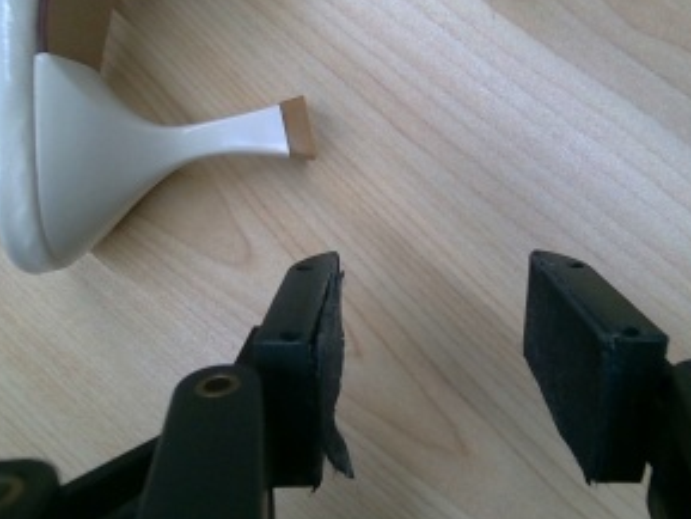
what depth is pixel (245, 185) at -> ~0.151 metres
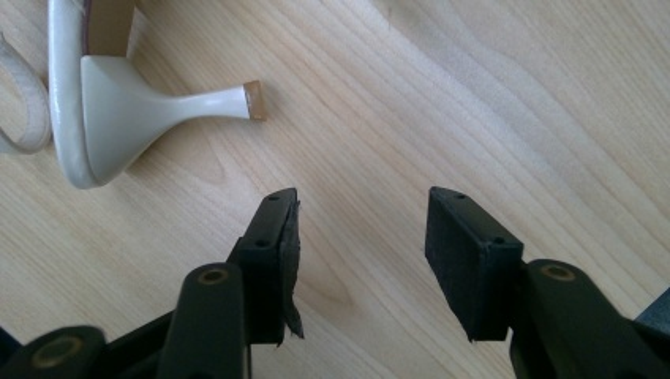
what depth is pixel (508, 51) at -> ~0.152 metres
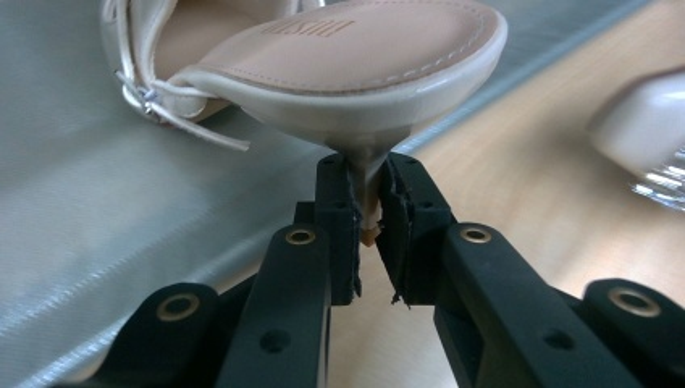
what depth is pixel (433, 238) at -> ~0.085 metres
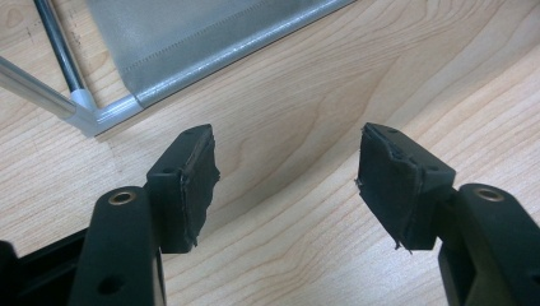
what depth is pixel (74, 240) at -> ~0.069 metres
